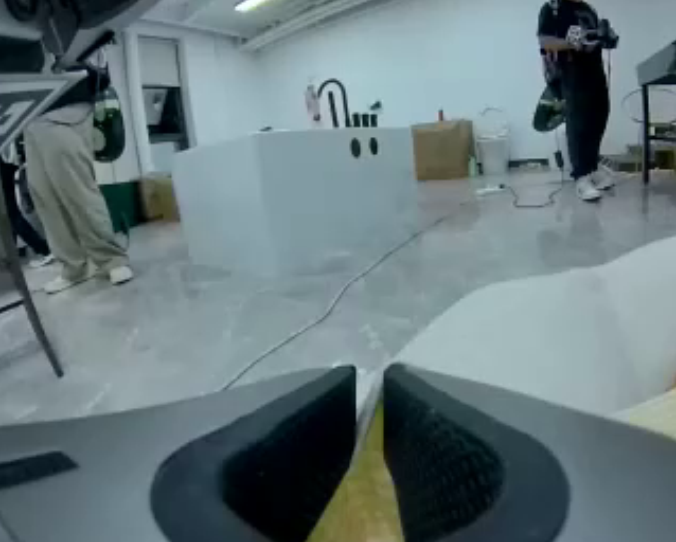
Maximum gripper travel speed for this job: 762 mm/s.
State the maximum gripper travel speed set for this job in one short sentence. The maximum gripper travel speed is 762 mm/s.
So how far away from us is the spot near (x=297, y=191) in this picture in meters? 1.29
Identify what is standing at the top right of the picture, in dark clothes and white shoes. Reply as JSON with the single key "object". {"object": "person"}
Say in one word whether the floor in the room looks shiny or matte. Shiny
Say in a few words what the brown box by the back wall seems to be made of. Brown cardboard
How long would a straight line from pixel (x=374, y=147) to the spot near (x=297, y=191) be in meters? 0.72
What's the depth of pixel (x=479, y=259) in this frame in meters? 1.13
